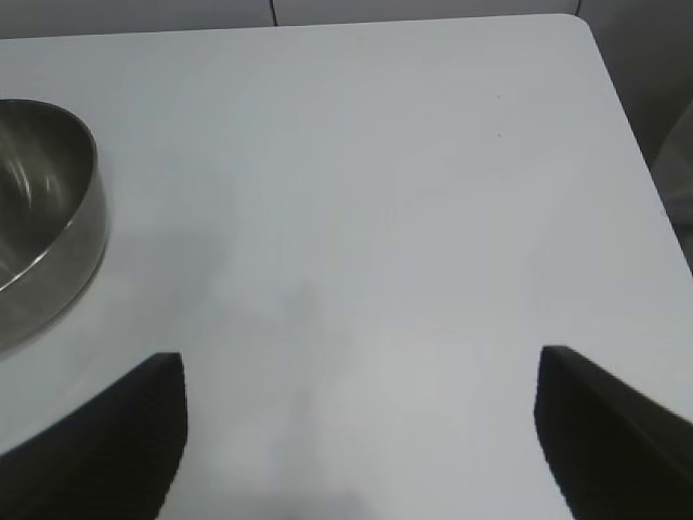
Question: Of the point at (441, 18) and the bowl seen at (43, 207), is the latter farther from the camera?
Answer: No.

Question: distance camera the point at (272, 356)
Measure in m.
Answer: The point at (272, 356) sits about 0.368 m away.

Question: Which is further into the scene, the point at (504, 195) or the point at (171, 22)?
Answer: The point at (171, 22) is deeper.

